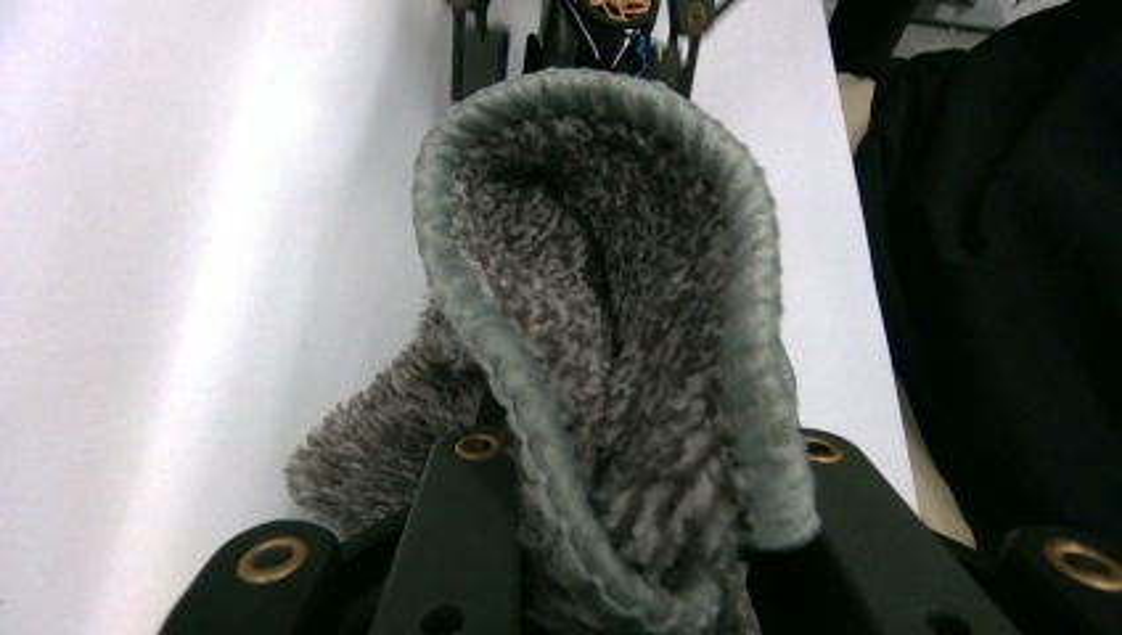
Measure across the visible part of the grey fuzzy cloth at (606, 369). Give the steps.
Physical size ≈ 6.2 cm
Edges: (529, 555), (710, 121)
Size in the image = √((710 - 529)² + (555 - 121)²) = 470 px
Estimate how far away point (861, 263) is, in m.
0.205
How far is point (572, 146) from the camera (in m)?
0.093
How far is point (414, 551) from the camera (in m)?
0.060
